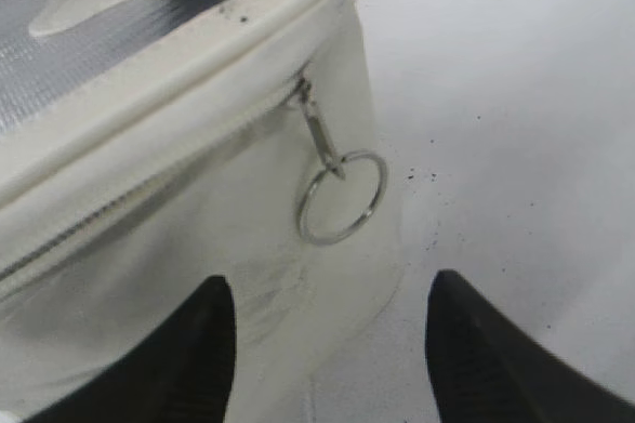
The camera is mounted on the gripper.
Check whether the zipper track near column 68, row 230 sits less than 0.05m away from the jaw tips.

No.

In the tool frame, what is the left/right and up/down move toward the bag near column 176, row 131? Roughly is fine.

Left 3cm / up 4cm.

